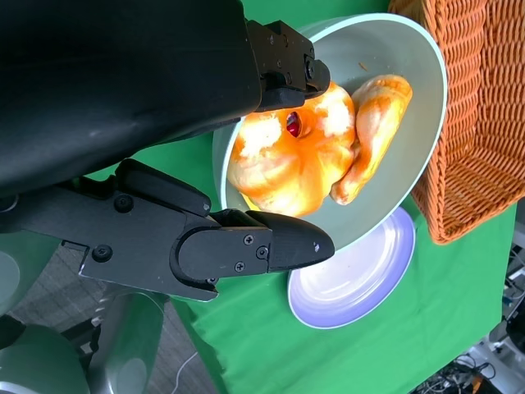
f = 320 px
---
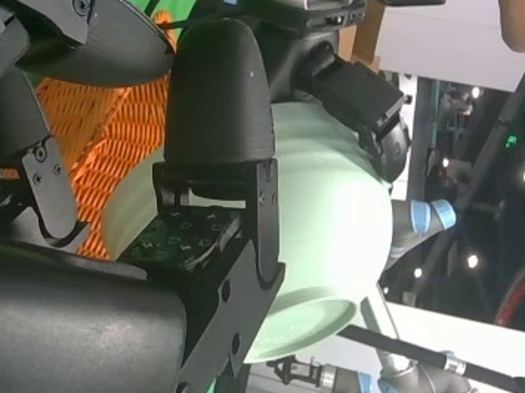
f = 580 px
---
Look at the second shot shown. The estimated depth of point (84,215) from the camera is 51.5 cm.
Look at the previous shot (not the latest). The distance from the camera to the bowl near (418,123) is 26.8 cm.
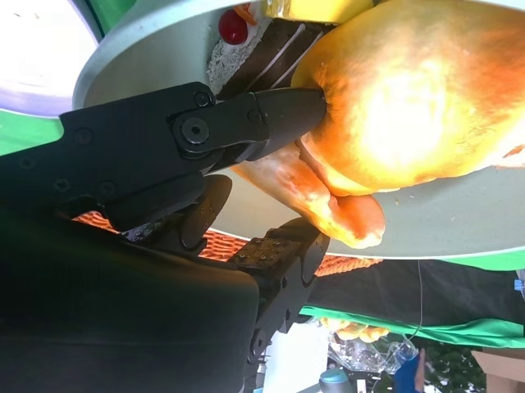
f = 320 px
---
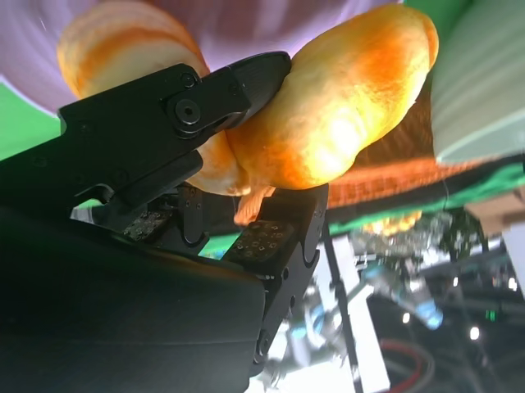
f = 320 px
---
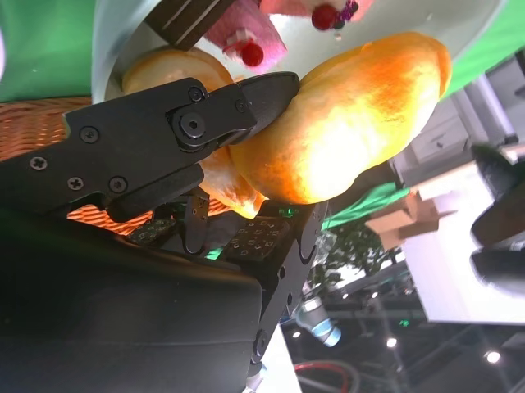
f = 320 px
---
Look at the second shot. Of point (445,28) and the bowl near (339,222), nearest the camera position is the bowl near (339,222).
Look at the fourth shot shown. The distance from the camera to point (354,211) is 100.1 cm.
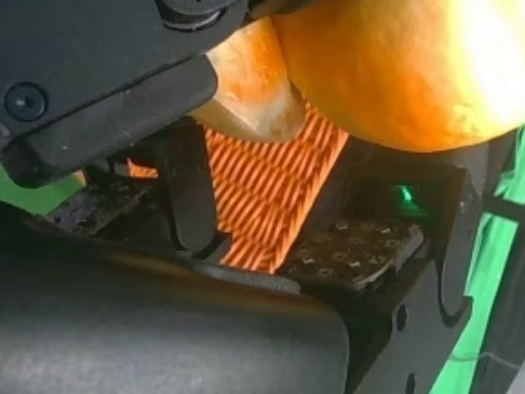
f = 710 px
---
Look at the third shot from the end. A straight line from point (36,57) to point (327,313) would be 179.1 cm long.
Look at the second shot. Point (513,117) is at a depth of 600.6 cm.
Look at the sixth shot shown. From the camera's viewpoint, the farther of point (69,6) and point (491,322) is point (491,322).
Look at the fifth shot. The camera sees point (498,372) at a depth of 391.4 cm.
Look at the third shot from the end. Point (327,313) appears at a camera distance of 173.8 cm.
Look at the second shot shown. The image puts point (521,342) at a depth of 214.8 cm.
